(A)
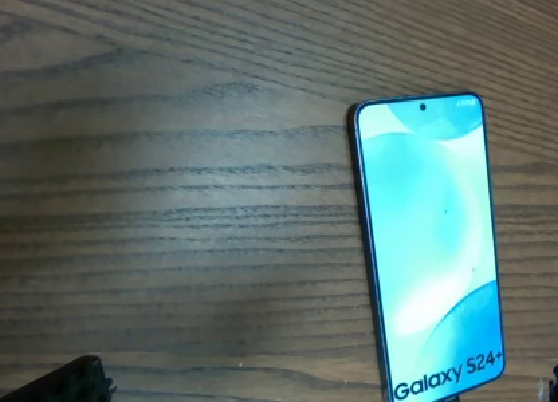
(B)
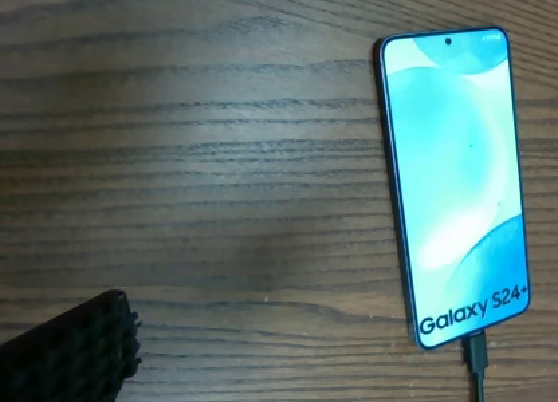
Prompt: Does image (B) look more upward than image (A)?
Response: no

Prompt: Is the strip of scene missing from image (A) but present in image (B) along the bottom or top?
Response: bottom

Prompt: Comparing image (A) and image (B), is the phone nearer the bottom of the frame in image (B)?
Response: no

